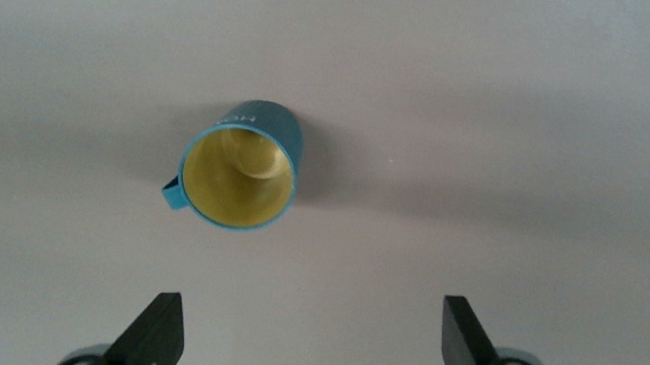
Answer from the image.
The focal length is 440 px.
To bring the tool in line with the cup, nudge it left.
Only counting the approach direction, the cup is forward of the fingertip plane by two hundred fifty millimetres.
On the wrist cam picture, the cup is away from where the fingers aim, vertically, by nine millimetres up.
